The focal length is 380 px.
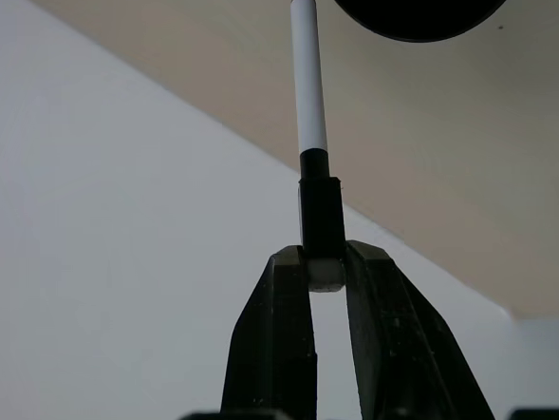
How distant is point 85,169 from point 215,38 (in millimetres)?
266

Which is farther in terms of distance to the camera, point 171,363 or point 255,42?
point 171,363

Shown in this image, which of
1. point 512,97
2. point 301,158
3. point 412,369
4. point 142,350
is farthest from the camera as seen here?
point 142,350

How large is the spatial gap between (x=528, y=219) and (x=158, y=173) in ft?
1.55

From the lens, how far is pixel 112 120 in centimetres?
54.8

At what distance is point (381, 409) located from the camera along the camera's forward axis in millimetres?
65

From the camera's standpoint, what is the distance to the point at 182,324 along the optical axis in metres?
0.50

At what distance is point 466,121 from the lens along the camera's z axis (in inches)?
13.22

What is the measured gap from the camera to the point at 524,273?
0.49 meters

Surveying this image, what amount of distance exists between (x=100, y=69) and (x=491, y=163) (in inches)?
21.47

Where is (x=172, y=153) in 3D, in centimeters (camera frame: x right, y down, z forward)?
(-15.7, -8.3, 55.0)

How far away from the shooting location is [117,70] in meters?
0.57

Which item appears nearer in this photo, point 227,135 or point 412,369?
point 412,369

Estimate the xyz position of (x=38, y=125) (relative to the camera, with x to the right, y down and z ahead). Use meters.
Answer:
(-0.342, -0.119, 0.528)

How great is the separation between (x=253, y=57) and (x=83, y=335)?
0.40 metres

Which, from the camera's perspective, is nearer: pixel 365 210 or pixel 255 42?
pixel 255 42

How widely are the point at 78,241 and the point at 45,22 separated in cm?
34.5

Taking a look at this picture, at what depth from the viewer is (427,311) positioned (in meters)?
0.07

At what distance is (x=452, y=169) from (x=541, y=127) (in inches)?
4.02

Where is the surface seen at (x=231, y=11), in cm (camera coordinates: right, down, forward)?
(-4.7, -19.4, 36.6)

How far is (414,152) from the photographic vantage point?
403mm

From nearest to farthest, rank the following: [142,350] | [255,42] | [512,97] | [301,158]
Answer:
[301,158]
[512,97]
[255,42]
[142,350]

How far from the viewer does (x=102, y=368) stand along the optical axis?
0.47 m
